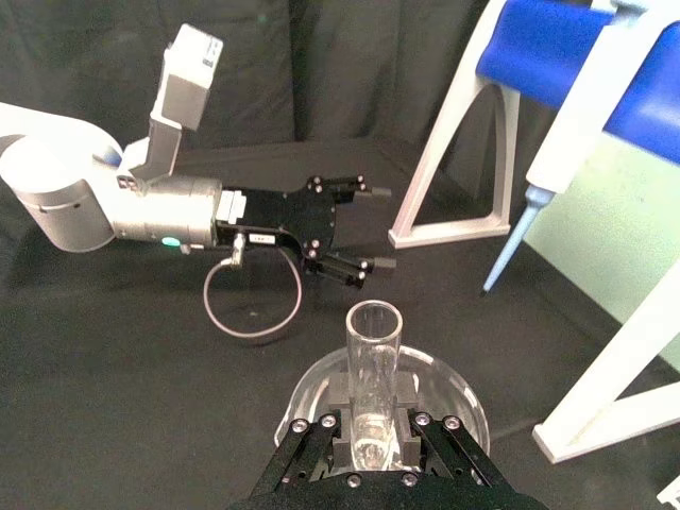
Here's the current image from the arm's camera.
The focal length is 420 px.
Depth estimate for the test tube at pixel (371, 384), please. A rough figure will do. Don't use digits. one hundred thirty-eight millimetres
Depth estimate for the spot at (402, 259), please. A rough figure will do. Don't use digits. four hundred ninety-eight millimetres
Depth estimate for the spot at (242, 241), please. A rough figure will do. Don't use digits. three hundred thirty-six millimetres
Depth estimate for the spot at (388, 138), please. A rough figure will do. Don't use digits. eight hundred five millimetres
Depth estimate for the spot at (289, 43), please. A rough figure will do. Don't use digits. six hundred fifty-eight millimetres
